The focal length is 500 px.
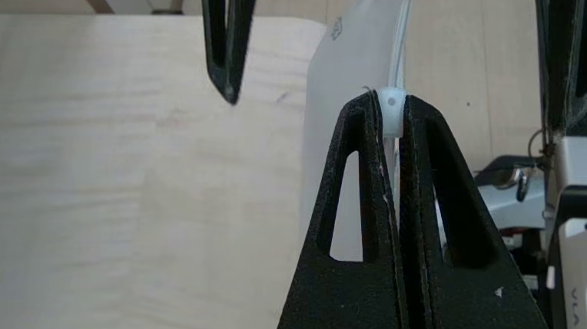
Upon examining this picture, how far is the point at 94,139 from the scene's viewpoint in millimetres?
364

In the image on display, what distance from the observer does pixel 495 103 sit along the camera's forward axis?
115.5cm

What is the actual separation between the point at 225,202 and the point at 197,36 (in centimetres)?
13.1

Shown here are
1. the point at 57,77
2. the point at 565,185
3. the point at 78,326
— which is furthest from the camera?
the point at 565,185

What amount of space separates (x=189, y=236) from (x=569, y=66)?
10.20 inches

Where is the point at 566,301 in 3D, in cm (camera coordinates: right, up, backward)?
(25.6, -12.9, -45.1)

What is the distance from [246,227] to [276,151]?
0.181ft

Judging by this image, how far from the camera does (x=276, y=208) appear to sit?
0.339 m

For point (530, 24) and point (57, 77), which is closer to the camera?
point (57, 77)

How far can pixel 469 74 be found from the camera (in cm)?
118.1

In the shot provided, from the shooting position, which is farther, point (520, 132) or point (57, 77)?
point (520, 132)

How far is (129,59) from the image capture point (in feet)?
1.249

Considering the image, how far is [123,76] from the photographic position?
37.7cm

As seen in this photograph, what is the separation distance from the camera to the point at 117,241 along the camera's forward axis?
1.119ft

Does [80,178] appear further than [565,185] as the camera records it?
No

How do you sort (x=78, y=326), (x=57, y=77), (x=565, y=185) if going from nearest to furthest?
(x=78, y=326)
(x=57, y=77)
(x=565, y=185)

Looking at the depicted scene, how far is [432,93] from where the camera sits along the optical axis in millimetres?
1175

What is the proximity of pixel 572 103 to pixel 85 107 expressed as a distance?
327 mm

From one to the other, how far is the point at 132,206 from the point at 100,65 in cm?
11.4

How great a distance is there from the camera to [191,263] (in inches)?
13.16

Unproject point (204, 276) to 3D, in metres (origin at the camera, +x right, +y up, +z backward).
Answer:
(-0.055, -0.071, -0.332)

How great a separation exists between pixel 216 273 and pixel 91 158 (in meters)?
0.120

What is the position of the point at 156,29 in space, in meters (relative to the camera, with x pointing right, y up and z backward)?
(-0.104, 0.104, -0.386)
